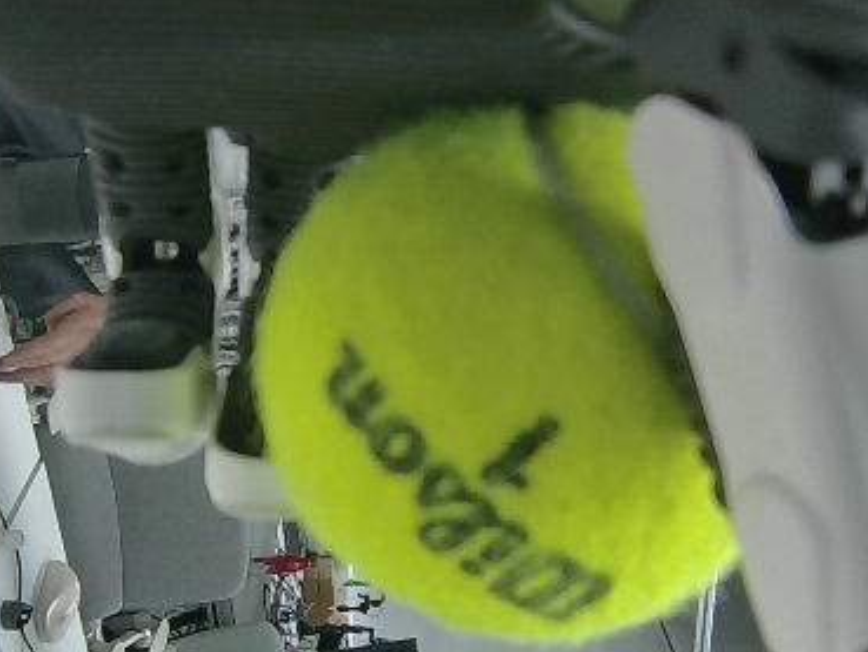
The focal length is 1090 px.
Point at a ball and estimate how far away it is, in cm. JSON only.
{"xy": [490, 368], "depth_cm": 9.5}
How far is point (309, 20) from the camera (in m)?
0.085
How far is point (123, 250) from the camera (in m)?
0.150
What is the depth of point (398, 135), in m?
0.099
